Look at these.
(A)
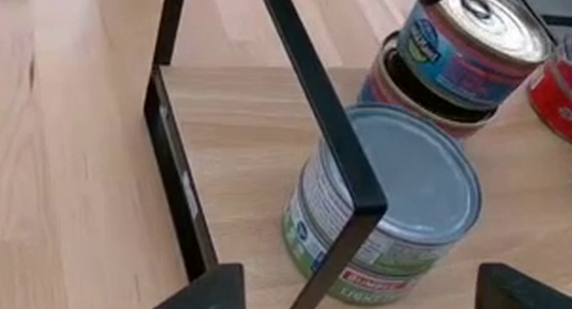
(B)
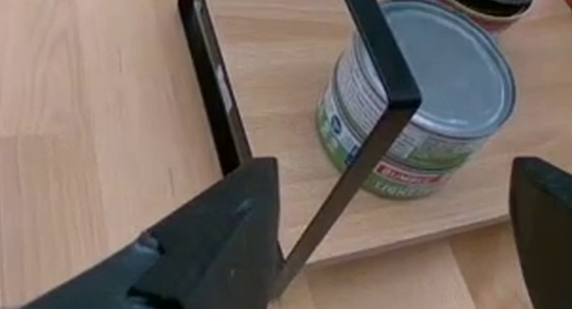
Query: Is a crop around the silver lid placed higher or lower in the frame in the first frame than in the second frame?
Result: lower
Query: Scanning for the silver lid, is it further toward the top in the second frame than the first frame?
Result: yes
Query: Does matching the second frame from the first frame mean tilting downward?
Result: yes
